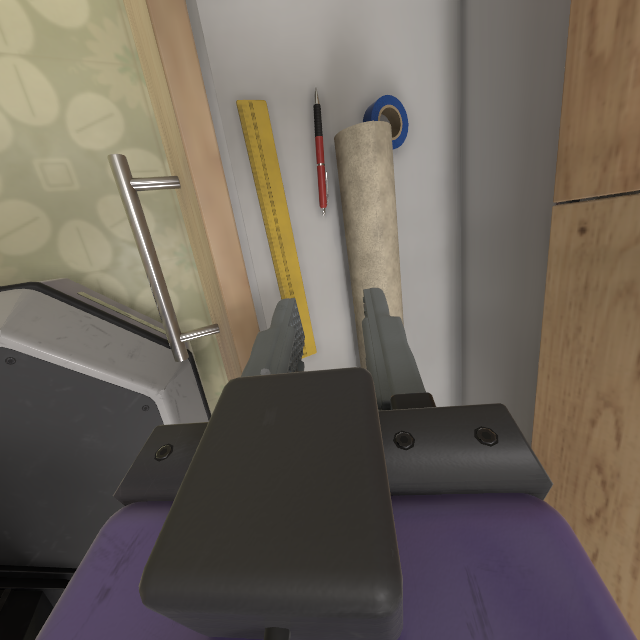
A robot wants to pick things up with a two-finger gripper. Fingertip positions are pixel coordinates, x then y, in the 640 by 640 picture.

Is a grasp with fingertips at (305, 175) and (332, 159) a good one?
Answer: Yes

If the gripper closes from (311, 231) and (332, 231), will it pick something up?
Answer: No

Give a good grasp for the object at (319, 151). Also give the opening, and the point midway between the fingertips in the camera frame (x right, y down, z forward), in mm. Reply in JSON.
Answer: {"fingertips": [[307, 153], [329, 156]], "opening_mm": 31, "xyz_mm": [-2, -206, 346]}

